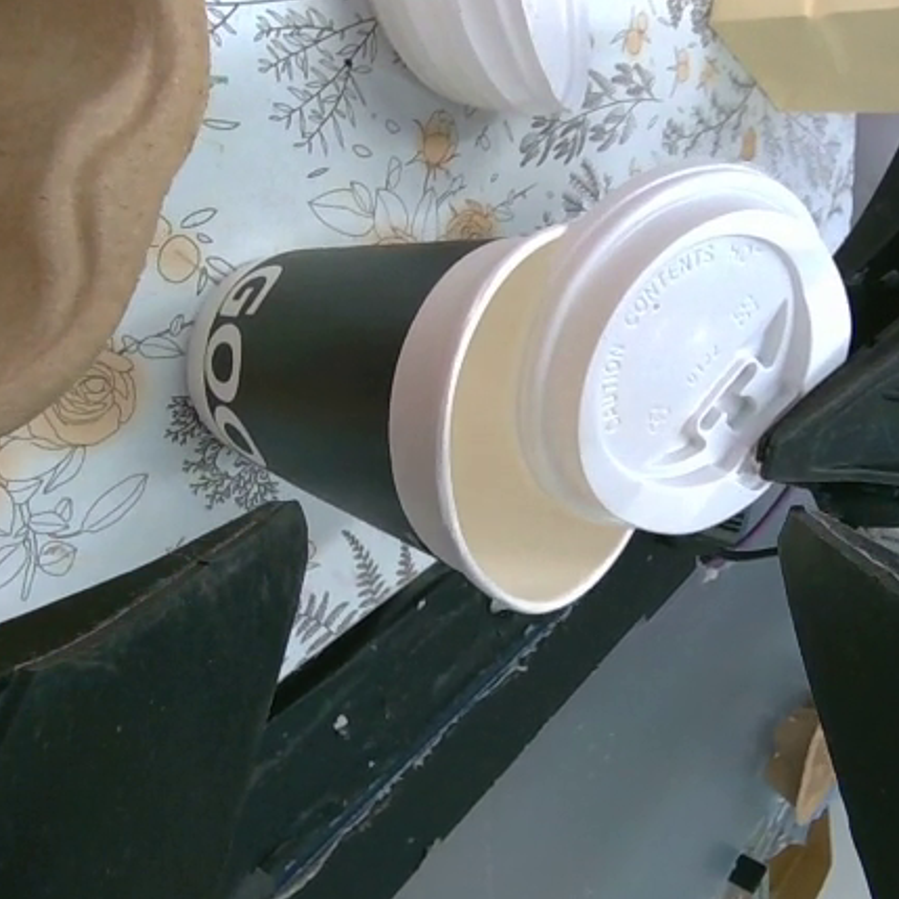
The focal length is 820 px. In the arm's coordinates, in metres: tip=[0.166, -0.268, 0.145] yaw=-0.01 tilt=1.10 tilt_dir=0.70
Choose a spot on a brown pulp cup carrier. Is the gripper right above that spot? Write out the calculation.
Brown pulp cup carrier: at (53, 42)
Where the gripper would land: (433, 499)
Error right in the image ≈ -0.041 m
Error up in the image ≈ 0.083 m
Image right, in the arm's axes = (cos(yaw), sin(yaw)) = (cos(-0.01), sin(-0.01)) = (1.000, -0.010)
Image up, in the arm's axes = (-sin(yaw), cos(yaw)) = (0.010, 1.000)
Move = error right × image right + error up × image up = -0.041 × (1.000, -0.010) + 0.083 × (0.010, 1.000) = (-0.040, 0.083) m
Target = tip + move = (0.166, -0.268) + (-0.040, 0.083) = (0.126, -0.185) m
Distance to move = √((-0.040)² + 0.083²) = 0.092 m
Lined up (within 0.02 m)? 0.092 ≥ 0.02, so no
